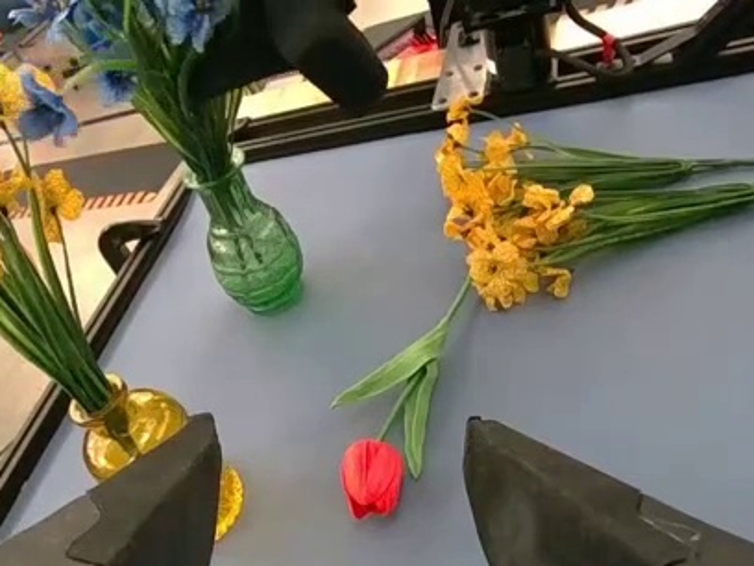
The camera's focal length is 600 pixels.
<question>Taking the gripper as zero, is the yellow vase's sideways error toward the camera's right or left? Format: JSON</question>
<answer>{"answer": "left"}</answer>
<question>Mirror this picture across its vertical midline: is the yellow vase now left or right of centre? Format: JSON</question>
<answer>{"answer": "right"}</answer>
